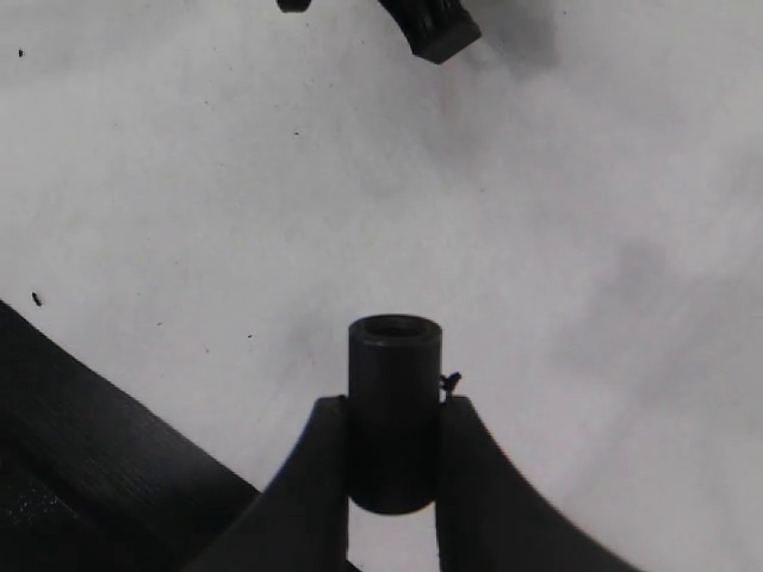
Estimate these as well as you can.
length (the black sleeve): 1.4 inches
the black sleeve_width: 0.7 inches
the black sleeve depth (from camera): 4.1 inches
